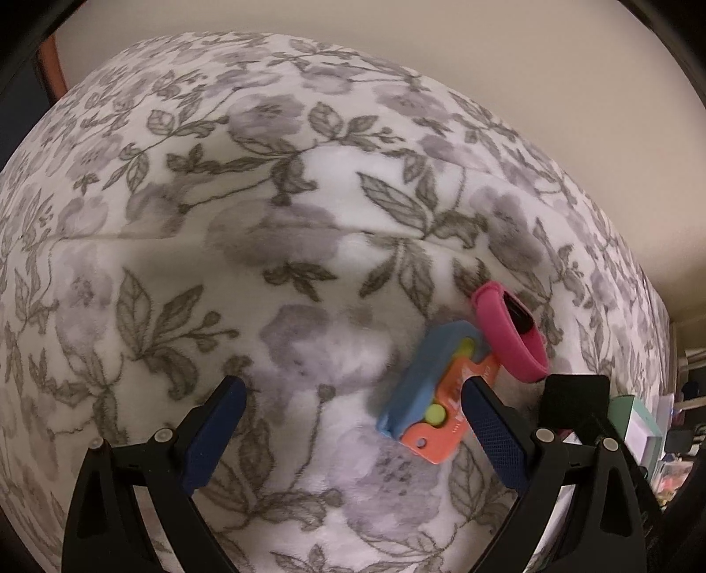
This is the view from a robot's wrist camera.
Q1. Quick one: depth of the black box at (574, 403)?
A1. Approx. 9.9 centimeters.

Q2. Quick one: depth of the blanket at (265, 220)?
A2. Approx. 14.1 centimeters.

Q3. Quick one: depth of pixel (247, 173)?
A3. Approx. 14.8 centimeters.

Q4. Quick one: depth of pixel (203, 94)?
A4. Approx. 16.4 centimeters.

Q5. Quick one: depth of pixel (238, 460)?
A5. Approx. 10.6 centimeters.

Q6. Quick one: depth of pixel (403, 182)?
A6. Approx. 16.4 centimeters.

